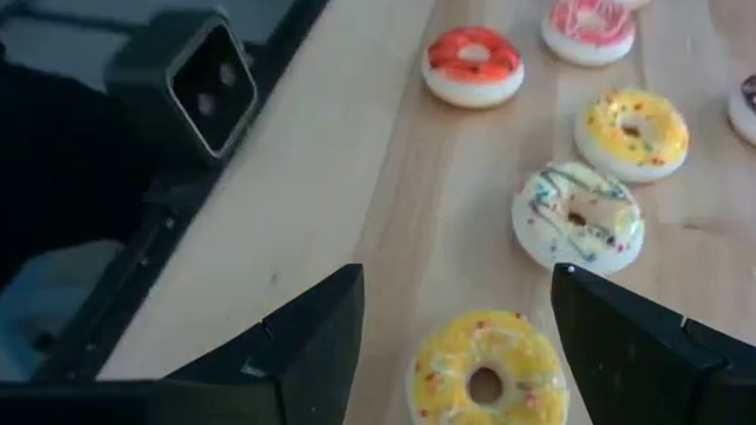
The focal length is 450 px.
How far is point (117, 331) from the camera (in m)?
0.154
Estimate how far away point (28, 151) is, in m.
0.204
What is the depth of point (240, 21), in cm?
26.0
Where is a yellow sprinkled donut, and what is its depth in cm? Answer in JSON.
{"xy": [631, 130], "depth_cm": 20.2}
